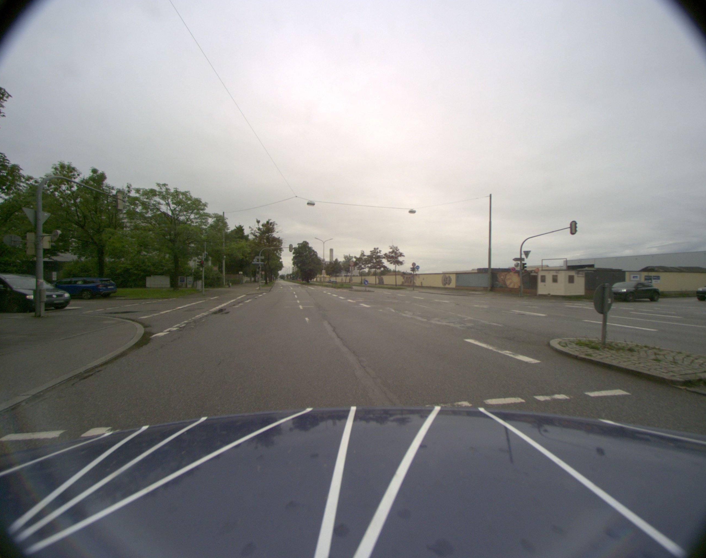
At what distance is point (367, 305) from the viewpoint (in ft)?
47.1

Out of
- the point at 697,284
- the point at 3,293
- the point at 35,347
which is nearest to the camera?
the point at 35,347

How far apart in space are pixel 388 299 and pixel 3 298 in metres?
19.6

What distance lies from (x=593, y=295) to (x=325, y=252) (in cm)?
4311

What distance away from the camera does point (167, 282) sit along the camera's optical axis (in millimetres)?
33273

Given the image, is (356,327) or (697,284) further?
(697,284)

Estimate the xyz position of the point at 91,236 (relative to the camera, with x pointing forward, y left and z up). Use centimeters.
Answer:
(2152, 2243, 368)

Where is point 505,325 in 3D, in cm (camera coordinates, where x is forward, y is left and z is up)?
(815, -502, -153)

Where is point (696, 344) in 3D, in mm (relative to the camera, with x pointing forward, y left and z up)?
(6008, -8356, -1584)

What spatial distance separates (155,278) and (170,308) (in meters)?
24.4

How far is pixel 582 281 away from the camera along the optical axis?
22.6 m

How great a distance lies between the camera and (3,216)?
2155 cm

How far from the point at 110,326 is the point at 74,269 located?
32.7 meters

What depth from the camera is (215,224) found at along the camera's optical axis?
2490 centimetres

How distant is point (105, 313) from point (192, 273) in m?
24.9

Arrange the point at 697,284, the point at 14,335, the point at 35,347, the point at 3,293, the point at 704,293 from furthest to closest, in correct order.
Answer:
the point at 697,284 → the point at 704,293 → the point at 3,293 → the point at 14,335 → the point at 35,347

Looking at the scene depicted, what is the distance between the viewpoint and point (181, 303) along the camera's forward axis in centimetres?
1664

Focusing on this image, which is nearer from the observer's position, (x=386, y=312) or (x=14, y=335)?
(x=14, y=335)

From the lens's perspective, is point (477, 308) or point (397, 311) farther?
point (477, 308)

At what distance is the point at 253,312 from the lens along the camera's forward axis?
12.2 meters

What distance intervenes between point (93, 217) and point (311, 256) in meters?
42.9

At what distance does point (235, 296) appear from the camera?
2329 centimetres

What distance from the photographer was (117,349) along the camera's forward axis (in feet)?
19.2
